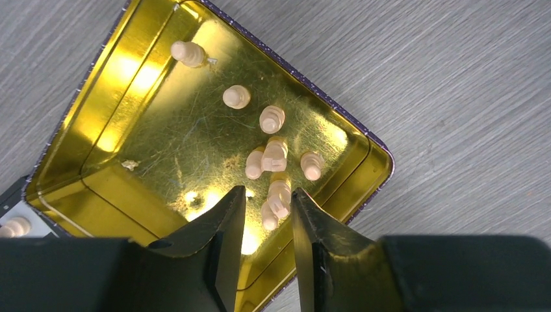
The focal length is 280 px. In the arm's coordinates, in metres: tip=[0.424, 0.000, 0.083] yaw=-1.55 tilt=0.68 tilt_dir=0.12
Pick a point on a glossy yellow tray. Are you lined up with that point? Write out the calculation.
Glossy yellow tray: pixel (140, 165)
Going straight down, the gripper lands at: (275, 166)
Gap right in the image ~ -0.106 m
Gap up in the image ~ 0.000 m
Image right, in the arm's axes = (cos(yaw), sin(yaw)) = (cos(-1.55), sin(-1.55)) = (0.021, -1.000)
Image up, in the arm's axes = (-sin(yaw), cos(yaw)) = (1.000, 0.021)
Move = gap right * image right + gap up * image up = -0.106 * (0.021, -1.000) + 0.000 * (1.000, 0.021) = (-0.002, 0.106) m
Target = tip + move = (0.424, 0.000) + (-0.002, 0.106) = (0.422, 0.106) m
Distance to move = sqrt((-0.002)**2 + 0.106**2) = 0.106 m
Lined up (within 0.02 m)? 0.106 >= 0.02, so no
